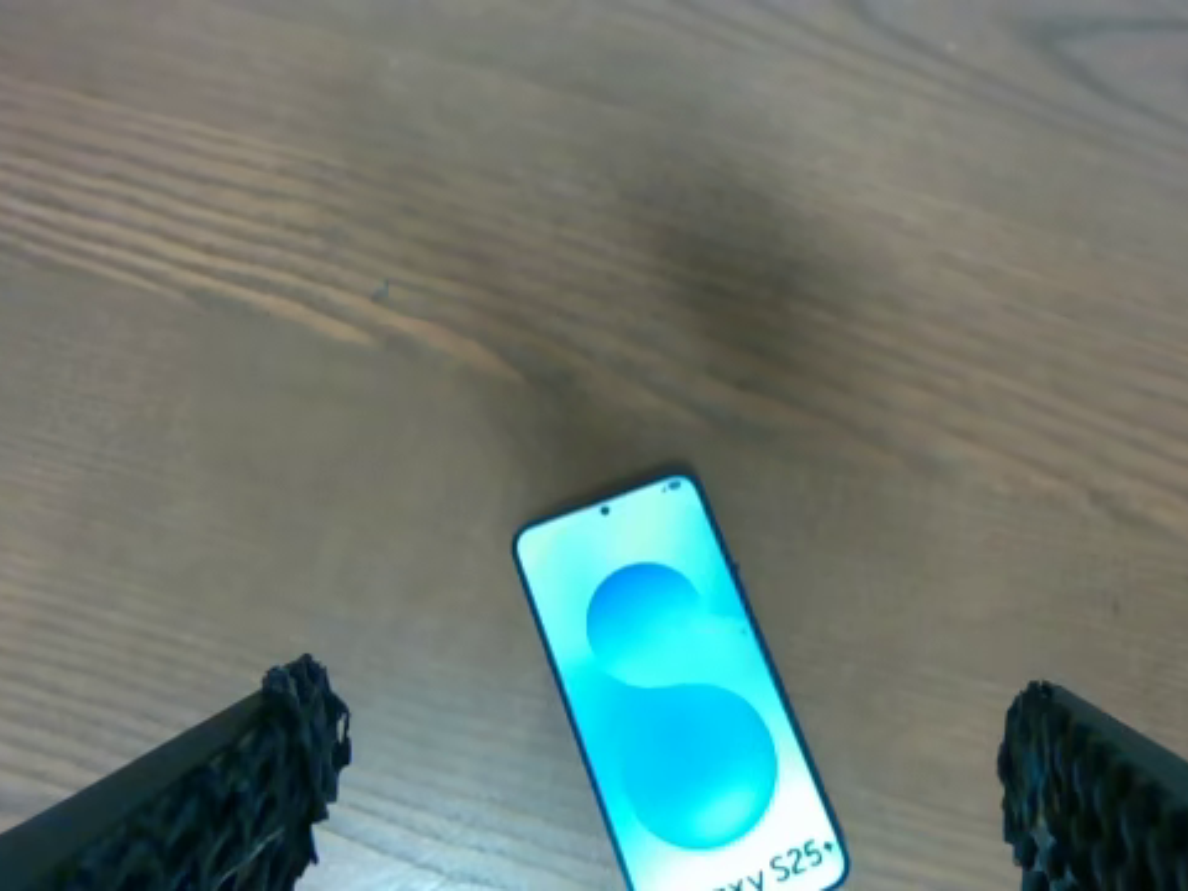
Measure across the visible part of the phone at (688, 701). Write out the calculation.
Real span: about 7.4 cm
Opposite edges: (579, 744), (773, 669)
Span in the image = sqrt((773 - 579)^2 + (744 - 669)^2) = 208 px
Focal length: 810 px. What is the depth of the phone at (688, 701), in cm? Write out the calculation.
Distance = focal length * real span / span in the image = 810 * 7.4 / 208 = 28.8 cm
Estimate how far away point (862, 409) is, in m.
0.337
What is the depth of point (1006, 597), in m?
0.321
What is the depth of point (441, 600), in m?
0.296
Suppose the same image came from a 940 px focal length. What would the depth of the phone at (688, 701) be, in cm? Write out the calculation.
Distance = focal length * real span / span in the image = 940 * 7.4 / 208 = 33.4 cm
